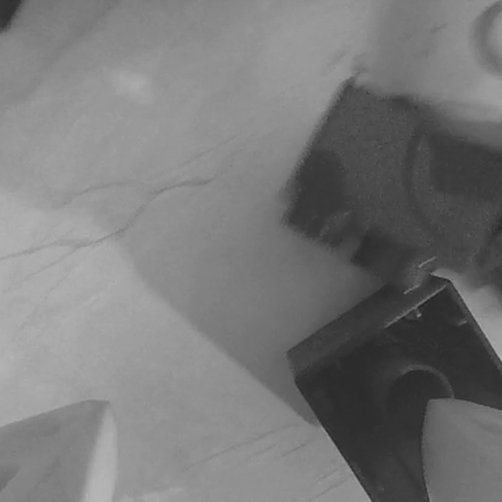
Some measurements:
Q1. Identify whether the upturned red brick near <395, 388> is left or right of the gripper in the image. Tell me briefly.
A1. For the upturned red brick near <395, 388>, it's right.

